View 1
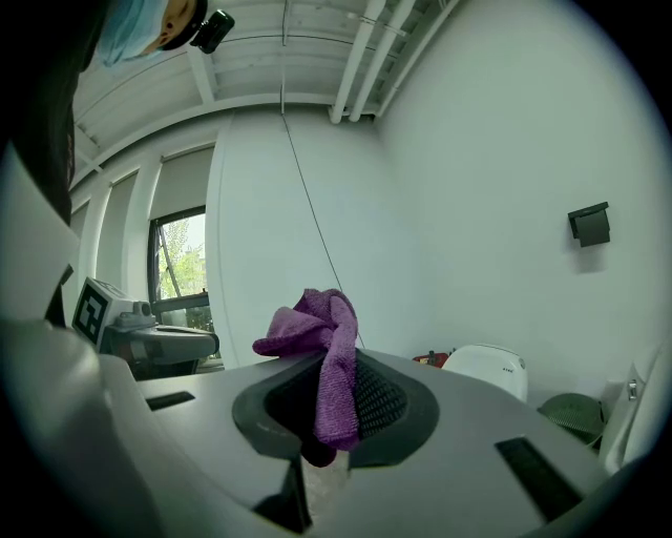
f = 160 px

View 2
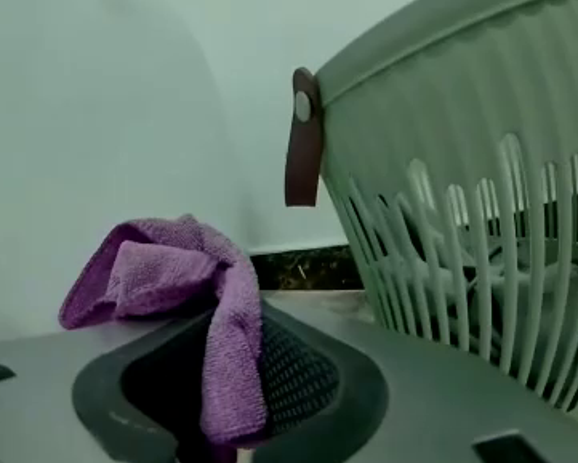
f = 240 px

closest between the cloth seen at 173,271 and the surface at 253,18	the cloth seen at 173,271
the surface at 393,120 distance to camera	109 millimeters
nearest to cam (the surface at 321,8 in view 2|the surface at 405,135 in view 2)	the surface at 405,135 in view 2
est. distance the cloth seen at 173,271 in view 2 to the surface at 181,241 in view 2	17 millimeters
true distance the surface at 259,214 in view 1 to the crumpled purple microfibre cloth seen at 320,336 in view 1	1087 millimeters
